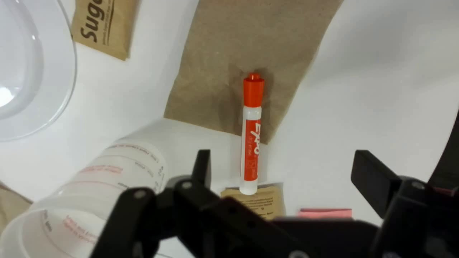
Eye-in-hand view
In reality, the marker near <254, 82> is 0.016 m wide.
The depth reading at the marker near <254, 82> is 0.217 m.
